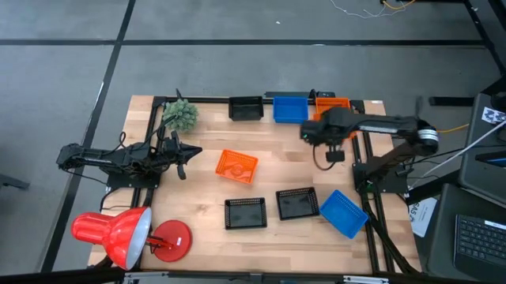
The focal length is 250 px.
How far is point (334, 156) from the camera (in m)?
0.850
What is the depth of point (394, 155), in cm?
80.8
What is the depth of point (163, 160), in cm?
86.5
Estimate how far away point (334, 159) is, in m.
0.850
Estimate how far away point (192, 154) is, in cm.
90.2
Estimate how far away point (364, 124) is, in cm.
67.6
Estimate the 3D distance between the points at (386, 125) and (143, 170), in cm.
80.7
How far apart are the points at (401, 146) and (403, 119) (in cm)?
15.6
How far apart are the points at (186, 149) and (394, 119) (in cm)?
66.3
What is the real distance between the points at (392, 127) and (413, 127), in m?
0.048
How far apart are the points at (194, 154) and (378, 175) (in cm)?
66.8
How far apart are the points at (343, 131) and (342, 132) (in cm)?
0.5
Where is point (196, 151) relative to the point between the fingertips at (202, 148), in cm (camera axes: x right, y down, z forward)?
-1.7, 1.1, -1.4
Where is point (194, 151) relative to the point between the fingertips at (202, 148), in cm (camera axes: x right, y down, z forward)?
-2.4, 1.1, -1.9
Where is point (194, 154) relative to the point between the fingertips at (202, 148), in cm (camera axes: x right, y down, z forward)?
-2.6, 2.0, -1.1
